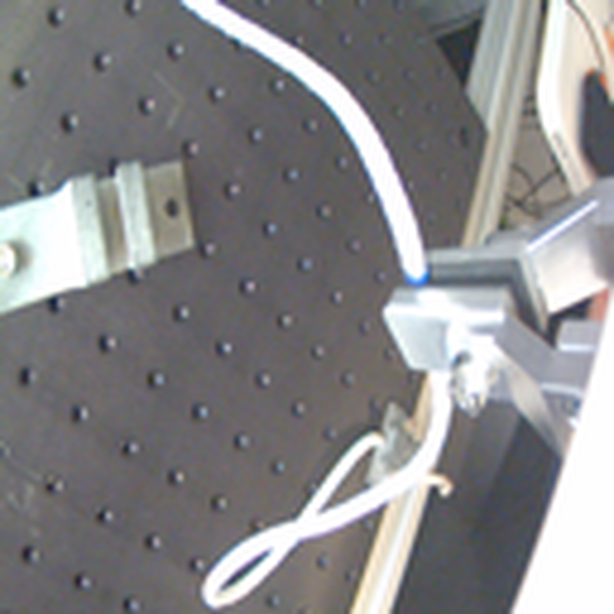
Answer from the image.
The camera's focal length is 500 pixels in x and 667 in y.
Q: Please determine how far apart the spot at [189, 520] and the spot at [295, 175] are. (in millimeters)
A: 137 millimeters
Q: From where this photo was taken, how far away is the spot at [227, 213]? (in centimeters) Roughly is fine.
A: 23 centimeters
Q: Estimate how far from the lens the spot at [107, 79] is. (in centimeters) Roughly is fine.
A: 19 centimeters
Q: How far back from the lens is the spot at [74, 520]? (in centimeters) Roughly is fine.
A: 19 centimeters
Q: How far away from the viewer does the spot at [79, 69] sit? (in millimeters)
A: 187 millimeters
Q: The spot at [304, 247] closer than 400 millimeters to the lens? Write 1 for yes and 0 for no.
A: 1
